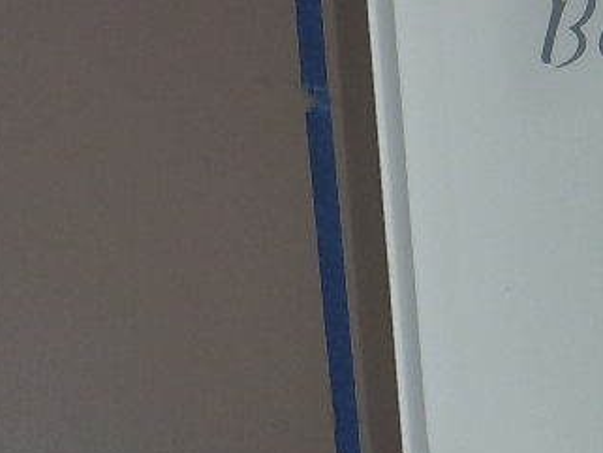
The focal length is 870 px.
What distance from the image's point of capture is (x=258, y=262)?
0.35 m

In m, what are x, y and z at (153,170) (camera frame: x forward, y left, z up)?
(0.345, 0.059, 0.023)

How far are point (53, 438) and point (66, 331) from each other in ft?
0.15

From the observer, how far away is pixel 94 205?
346 millimetres

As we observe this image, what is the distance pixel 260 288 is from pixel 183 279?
31mm

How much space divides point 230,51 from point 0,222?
116mm

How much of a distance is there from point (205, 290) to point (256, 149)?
6.0 cm

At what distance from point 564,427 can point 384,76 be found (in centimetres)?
15.5

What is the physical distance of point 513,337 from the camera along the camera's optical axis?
1.163ft

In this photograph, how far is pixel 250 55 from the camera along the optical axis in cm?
34.1

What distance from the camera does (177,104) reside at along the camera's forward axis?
0.34 m

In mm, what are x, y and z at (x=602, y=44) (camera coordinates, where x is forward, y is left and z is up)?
(344, -113, 69)

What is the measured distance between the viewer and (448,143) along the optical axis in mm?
346

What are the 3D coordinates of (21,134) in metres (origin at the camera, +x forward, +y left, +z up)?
(0.342, 0.112, 0.037)

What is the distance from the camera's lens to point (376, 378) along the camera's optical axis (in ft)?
1.17

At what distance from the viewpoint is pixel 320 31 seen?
1.119ft

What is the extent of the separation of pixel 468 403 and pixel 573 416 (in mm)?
41

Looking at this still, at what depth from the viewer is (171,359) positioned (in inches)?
13.91
